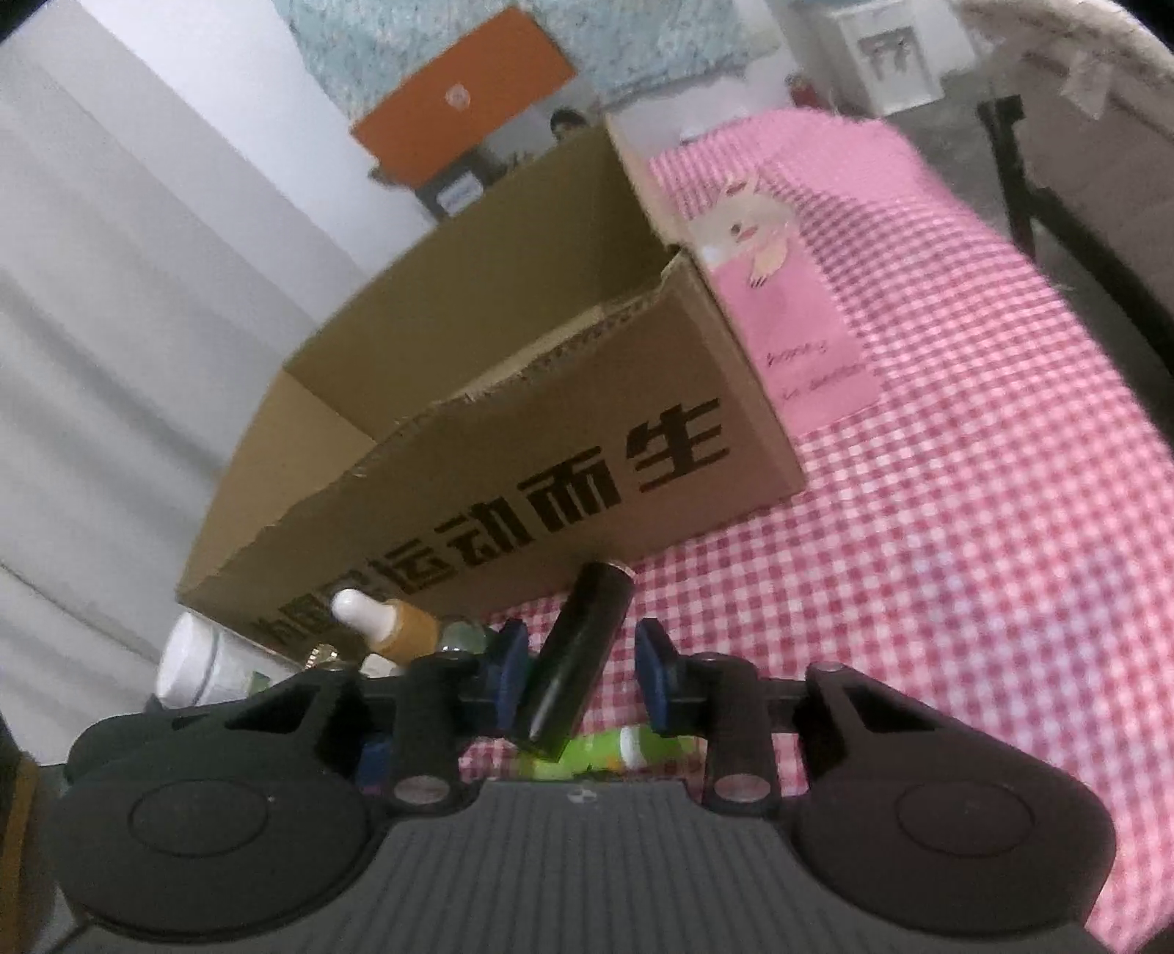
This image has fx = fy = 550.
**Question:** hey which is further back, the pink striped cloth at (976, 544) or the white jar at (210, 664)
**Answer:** It would be the white jar.

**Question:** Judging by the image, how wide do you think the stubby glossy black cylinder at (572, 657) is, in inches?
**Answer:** The stubby glossy black cylinder at (572, 657): about 0.9 in.

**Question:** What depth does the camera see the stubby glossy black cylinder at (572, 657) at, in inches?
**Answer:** Close to 7.2 in.

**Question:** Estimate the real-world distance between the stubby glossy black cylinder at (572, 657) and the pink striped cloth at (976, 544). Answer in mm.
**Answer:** Estimated: 142 mm.

